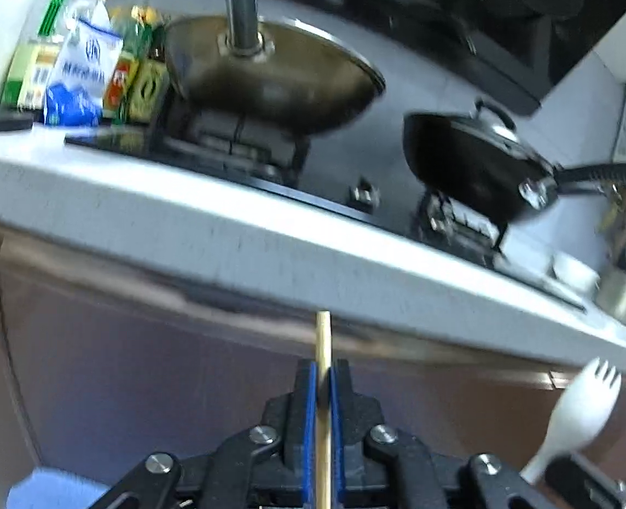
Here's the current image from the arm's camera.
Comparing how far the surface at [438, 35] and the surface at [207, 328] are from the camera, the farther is the surface at [438, 35].
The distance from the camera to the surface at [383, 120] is 73.0 cm.
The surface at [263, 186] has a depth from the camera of 27.8 cm.
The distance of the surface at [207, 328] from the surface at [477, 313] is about 19.6 cm.
